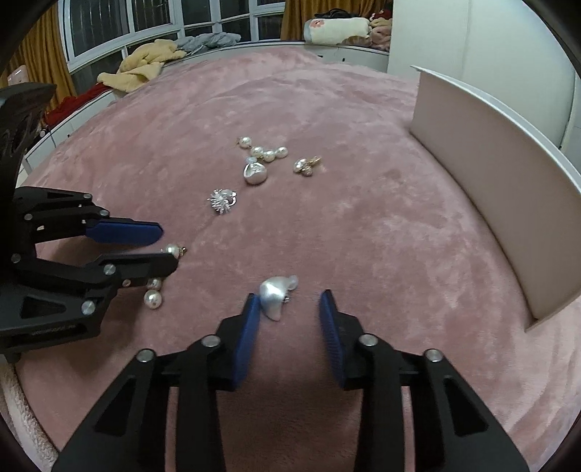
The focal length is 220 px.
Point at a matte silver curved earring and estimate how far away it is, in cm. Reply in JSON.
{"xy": [274, 296], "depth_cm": 11.3}
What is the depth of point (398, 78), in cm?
45.8
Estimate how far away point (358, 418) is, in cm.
8.0
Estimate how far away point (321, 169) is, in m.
0.181
